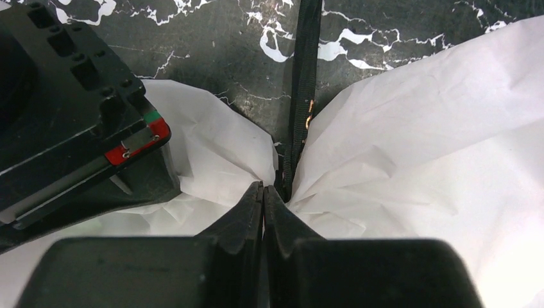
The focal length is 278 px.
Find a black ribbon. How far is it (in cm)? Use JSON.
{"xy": [301, 77], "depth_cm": 16.5}
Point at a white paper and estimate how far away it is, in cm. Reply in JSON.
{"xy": [410, 128], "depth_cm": 10.1}
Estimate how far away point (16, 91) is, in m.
0.07
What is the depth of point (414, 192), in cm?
12.0
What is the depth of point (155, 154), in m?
0.12
